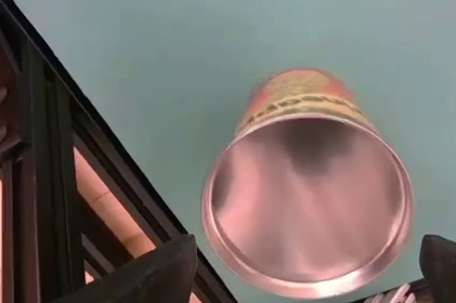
Q1. How far in the gripper's pointing direction does the can @ column 308, row 202 lie beyond the fingertips?
A1. 0.015 m

Q2. How far up or down in the gripper frame must the TCP shift to be aligned with the can @ column 308, row 202?
A2. 0.010 m up

